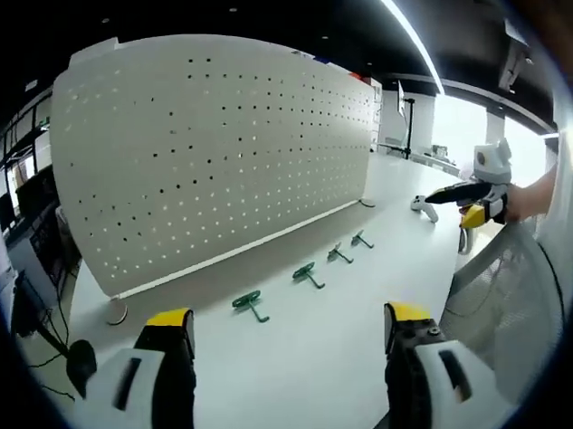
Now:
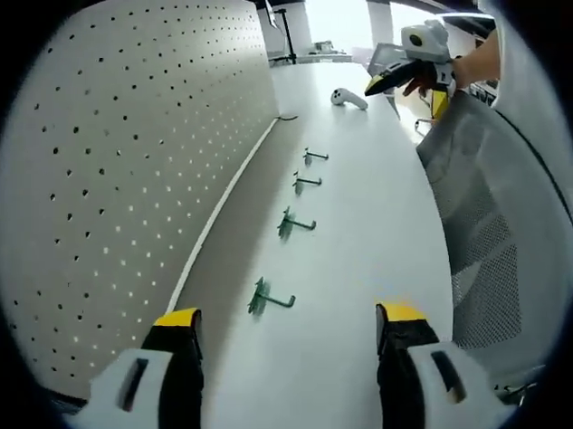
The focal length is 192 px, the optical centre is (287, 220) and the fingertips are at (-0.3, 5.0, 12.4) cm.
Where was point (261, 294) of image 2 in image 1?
[250, 302]
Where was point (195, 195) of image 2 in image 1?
[258, 217]
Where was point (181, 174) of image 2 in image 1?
[257, 197]
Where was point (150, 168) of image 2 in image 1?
[239, 180]
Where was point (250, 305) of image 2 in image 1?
[237, 301]
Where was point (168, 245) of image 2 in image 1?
[219, 233]
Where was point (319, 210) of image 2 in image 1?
[335, 280]
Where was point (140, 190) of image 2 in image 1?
[224, 188]
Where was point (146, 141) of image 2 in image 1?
[246, 162]
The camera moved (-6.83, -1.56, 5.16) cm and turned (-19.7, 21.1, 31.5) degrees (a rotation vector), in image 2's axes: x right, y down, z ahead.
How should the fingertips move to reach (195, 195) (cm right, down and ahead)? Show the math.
Match in image 1: (258, 217)
Lens distortion: too large to triangulate
Estimated depth ≈ 24.6 cm
Right of the camera ≈ -12.9 cm
Down from the camera ≈ -3.6 cm
From the fingertips = (right, down, depth) − fingertips = (-12.9, -3.6, 24.6) − (-0.3, 5.0, 12.4) = (-12.6, -8.6, 12.2) cm
Between the fingers? no
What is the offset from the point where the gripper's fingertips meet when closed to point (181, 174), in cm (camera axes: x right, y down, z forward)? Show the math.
Match in image 1: (257, 197)
Lens distortion: too large to triangulate
Estimated depth ≈ 21.3 cm
Right of the camera ≈ -13.6 cm
Down from the camera ≈ -6.0 cm
From the fingertips = (right, down, depth) − fingertips = (-13.6, -6.0, 21.3) − (-0.3, 5.0, 12.4) = (-13.3, -11.0, 8.9) cm
Between the fingers? no
